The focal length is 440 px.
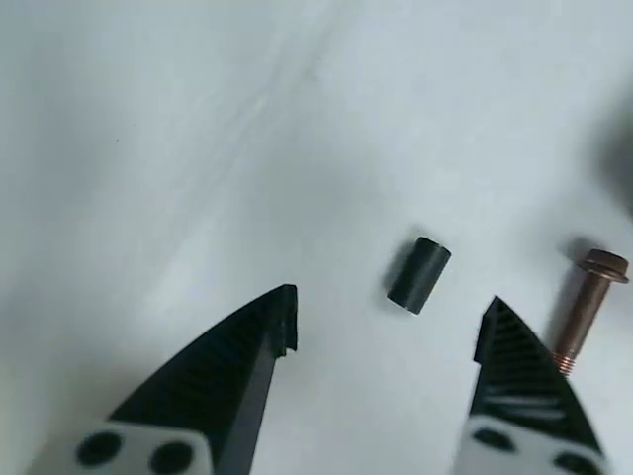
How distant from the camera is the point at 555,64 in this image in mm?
224

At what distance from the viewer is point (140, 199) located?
0.27 m

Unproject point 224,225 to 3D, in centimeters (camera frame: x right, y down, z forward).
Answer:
(-5.7, -0.7, 25.2)

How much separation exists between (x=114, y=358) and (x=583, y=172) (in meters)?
0.27

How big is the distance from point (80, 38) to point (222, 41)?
106 mm

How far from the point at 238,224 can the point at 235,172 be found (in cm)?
3.0

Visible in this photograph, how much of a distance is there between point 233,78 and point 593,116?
0.20 meters

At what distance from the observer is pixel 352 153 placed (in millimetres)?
241

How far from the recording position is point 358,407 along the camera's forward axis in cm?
21.8

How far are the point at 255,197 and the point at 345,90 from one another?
0.256 feet

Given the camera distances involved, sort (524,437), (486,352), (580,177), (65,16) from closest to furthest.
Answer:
(524,437), (486,352), (580,177), (65,16)

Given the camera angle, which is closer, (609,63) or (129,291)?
(609,63)

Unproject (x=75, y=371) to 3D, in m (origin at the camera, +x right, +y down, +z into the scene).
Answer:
(-0.145, 0.078, 0.259)

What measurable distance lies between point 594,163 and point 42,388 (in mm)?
324

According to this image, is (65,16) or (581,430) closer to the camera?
(581,430)

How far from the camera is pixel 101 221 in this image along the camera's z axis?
27.2cm

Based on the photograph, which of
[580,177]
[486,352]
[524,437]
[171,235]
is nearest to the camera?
[524,437]

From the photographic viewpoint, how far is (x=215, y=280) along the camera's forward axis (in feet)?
0.81

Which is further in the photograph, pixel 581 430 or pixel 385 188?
pixel 385 188

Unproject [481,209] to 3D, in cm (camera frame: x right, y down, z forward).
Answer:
(7.7, -1.4, 22.0)

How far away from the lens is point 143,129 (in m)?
0.28

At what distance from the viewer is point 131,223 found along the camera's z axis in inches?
10.50

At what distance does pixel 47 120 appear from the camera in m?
0.29
